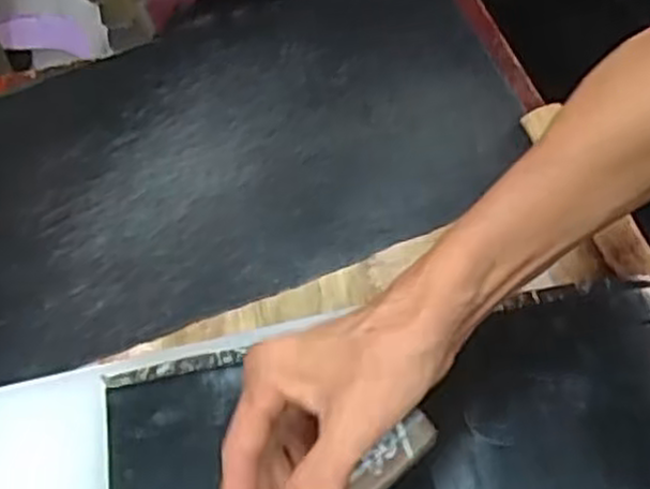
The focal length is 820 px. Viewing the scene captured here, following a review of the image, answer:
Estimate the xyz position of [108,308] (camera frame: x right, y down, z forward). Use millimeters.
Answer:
(-155, 45, 603)

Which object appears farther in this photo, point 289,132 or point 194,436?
point 289,132

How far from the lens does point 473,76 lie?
71.4 cm

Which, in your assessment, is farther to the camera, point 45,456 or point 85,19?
point 85,19

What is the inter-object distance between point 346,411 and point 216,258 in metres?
0.275

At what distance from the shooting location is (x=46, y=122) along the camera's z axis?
28.66 inches

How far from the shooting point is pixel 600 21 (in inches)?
63.90

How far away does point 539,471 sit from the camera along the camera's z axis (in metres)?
0.461

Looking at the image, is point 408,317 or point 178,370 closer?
point 408,317

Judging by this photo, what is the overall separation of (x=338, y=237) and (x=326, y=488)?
296 mm

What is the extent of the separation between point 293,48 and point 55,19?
813 millimetres

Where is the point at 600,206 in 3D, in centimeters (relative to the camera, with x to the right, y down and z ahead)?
(14.7, -2.0, 42.8)

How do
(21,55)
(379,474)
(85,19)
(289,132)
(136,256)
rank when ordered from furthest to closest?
1. (85,19)
2. (21,55)
3. (289,132)
4. (136,256)
5. (379,474)

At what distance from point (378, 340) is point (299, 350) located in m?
0.039

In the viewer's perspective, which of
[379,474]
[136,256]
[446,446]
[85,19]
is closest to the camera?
[379,474]

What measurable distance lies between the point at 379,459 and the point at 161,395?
179 millimetres

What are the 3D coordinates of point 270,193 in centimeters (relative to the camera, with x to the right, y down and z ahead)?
(-4.3, -4.1, 65.6)

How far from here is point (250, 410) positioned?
0.396 meters

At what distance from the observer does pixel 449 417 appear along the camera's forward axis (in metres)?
0.485

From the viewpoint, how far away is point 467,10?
0.760 m

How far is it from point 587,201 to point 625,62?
87 mm

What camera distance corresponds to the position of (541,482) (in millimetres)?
457

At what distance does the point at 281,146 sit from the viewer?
26.98 inches
